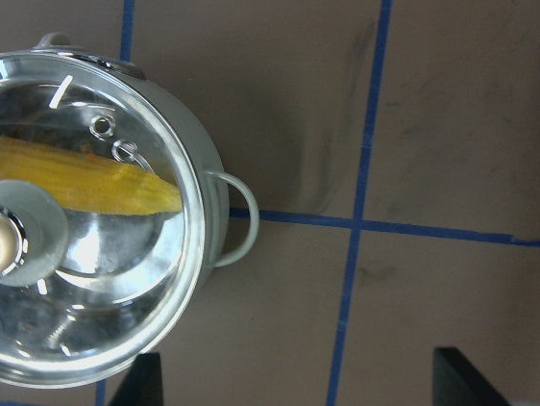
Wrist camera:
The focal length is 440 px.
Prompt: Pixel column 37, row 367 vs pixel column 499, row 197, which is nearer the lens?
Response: Pixel column 37, row 367.

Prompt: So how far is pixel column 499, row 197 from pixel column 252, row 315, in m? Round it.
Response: 0.26 meters.

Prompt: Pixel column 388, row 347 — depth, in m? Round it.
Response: 0.45 meters.

